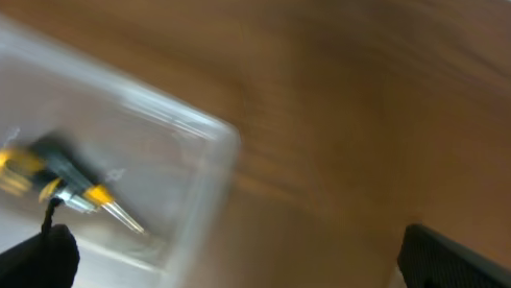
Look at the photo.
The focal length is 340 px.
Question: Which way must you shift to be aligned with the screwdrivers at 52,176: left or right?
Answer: For the screwdrivers at 52,176, it's left.

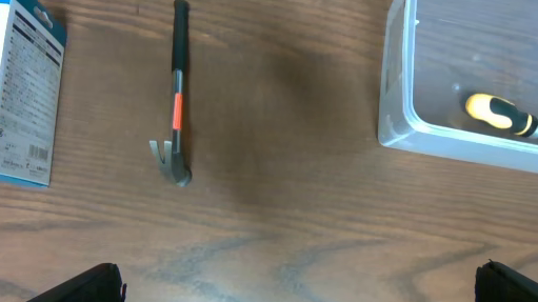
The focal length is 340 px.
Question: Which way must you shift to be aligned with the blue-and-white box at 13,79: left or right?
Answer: For the blue-and-white box at 13,79, it's left.

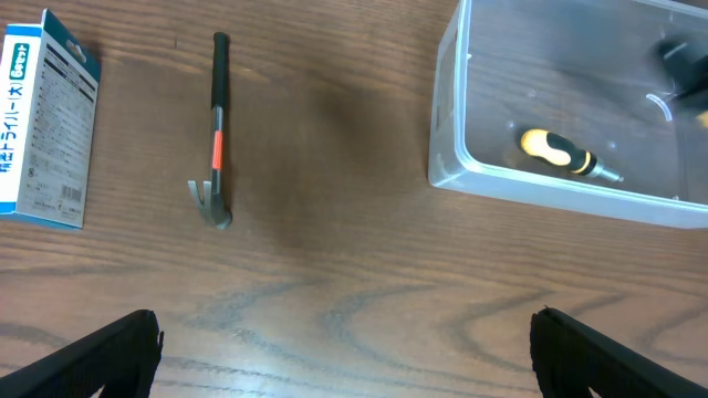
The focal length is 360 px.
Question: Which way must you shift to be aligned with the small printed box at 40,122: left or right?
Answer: For the small printed box at 40,122, it's left.

